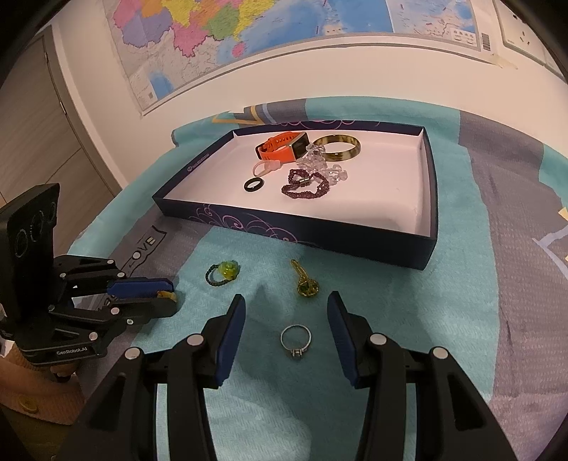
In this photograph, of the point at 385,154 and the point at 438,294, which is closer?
the point at 438,294

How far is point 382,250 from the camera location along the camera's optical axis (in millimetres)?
128

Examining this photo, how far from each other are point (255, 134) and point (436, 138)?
279 millimetres

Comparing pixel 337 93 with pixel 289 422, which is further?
pixel 337 93

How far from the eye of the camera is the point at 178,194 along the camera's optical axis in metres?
0.26

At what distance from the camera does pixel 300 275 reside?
146 mm

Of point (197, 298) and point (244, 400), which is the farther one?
point (197, 298)

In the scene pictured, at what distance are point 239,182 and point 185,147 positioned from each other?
352 millimetres

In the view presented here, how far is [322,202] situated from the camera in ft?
0.63

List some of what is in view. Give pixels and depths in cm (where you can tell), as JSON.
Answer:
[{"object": "green stone", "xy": [304, 283], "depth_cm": 14.1}, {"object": "map", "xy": [249, 32]}, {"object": "silver ring", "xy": [295, 342]}]

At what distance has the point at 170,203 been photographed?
22.1 cm

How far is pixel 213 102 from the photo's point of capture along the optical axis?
412 millimetres

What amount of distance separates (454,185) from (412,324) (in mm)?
152

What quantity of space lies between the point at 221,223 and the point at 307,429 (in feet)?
0.59

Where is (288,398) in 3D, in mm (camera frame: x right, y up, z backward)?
(1, -83, -97)

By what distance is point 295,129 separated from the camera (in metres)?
0.28

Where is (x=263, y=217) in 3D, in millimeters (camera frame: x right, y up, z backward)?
(-16, 20, -160)

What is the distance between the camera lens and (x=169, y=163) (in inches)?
16.57
